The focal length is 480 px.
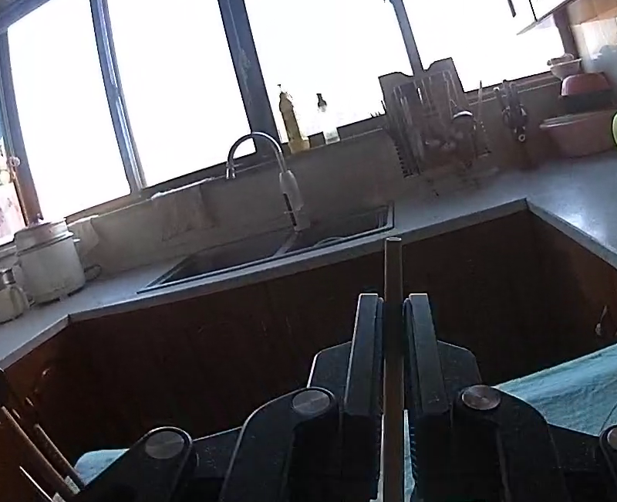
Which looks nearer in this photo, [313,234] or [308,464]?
[308,464]

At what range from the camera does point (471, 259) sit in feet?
3.71

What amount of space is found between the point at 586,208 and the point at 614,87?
88.4 cm

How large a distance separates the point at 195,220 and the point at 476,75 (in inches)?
48.40

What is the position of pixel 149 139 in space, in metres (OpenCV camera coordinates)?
(-0.722, -0.470, 2.000)

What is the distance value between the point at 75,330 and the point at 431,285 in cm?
111.4

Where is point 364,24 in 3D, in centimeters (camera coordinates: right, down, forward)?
(20.3, -88.7, 171.4)

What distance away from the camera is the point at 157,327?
4.418 feet

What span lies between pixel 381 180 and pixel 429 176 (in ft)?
0.65

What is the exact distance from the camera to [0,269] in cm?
159.2

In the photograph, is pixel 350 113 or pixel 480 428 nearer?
pixel 480 428

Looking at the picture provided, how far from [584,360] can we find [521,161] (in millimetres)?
1083

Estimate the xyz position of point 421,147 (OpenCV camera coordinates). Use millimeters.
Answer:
(351, -322, 1430)

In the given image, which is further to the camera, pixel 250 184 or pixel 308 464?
pixel 250 184

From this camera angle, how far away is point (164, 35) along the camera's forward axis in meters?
1.88

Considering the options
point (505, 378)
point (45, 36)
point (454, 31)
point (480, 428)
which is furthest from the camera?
point (45, 36)

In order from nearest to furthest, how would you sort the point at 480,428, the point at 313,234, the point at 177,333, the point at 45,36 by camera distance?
the point at 480,428 < the point at 177,333 < the point at 313,234 < the point at 45,36

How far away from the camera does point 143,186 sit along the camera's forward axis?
2041 mm

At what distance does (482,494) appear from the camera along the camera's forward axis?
0.229 feet

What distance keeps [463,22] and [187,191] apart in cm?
127.5

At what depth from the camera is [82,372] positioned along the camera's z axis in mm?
1395

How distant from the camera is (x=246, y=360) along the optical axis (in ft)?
4.35

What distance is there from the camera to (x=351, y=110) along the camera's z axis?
1.79 m
